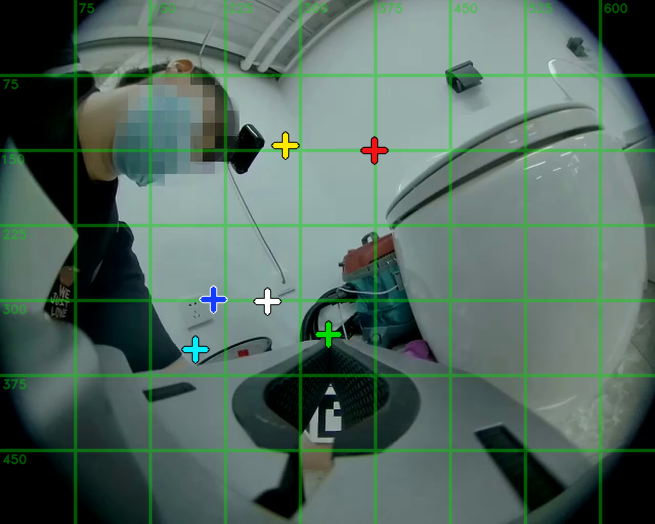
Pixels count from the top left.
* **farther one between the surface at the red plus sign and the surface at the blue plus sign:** the surface at the red plus sign
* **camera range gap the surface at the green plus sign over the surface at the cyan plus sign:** 0.365 metres
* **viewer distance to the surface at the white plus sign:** 0.574 metres
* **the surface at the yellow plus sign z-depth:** 0.924 metres
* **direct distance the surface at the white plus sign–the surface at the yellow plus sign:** 1.033 metres
